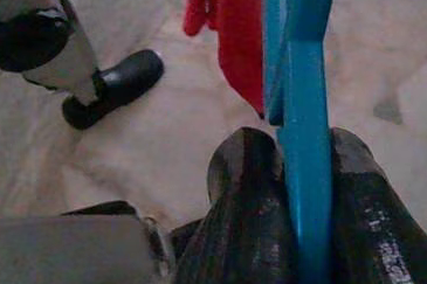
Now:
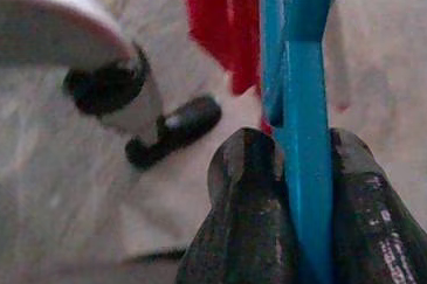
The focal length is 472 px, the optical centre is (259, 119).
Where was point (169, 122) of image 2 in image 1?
[107, 78]
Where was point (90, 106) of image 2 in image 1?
[10, 62]
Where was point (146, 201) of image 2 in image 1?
[89, 162]
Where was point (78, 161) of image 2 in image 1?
[13, 126]
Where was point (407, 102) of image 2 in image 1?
[350, 45]
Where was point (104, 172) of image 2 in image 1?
[42, 135]
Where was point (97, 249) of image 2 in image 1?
[42, 215]
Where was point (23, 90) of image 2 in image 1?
out of view
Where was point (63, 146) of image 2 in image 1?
out of view
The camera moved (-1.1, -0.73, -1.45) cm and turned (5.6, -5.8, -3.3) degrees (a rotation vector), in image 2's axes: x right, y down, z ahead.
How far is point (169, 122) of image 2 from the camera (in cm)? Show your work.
In image 1: (107, 78)
Lens distortion: small
With the camera's turn undone = (107, 78) rotated by (-5.6, 5.8, 3.3) degrees = (160, 118)
Parallax in x = 160 - 169 = -9 px, too small to triangulate
Depth: about 73.8 cm
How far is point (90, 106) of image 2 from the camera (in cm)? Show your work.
In image 1: (10, 62)
Lens distortion: small
With the camera's turn undone = (10, 62) rotated by (-5.6, 5.8, 3.3) degrees = (72, 98)
Parallax in x = 72 - 90 = -18 px
Pixels from centre = 72 - 259 = -187 px
Depth = (focal length * move right - pixels from centre * move ahead) / parallax = (472 * (-1.1) - (-187) * (-1.45)) / (-18) = (-519.2 - 271.15) / (-18) = -790.35 / (-18) = 43.9 cm
